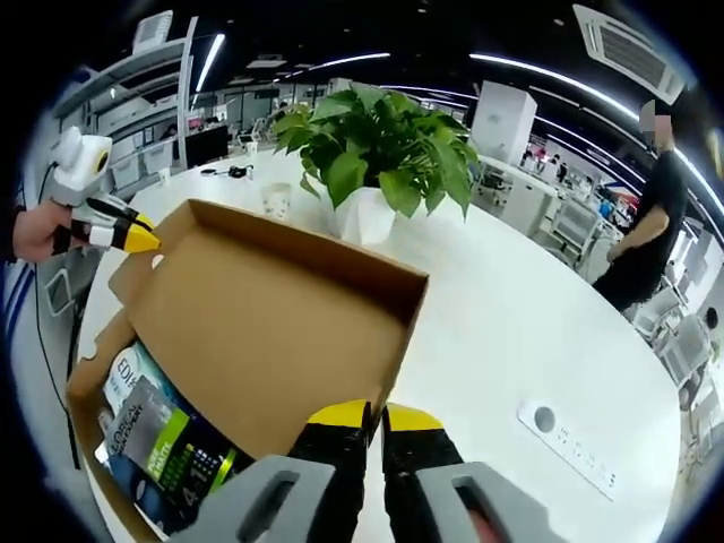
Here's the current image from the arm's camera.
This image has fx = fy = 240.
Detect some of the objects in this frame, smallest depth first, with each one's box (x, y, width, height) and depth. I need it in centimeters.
1. green potted plant: [274, 83, 206, 144]; 30.1 cm
2. paper cup: [262, 183, 29, 39]; 44.1 cm
3. black computer monitor: [187, 126, 42, 43]; 148.5 cm

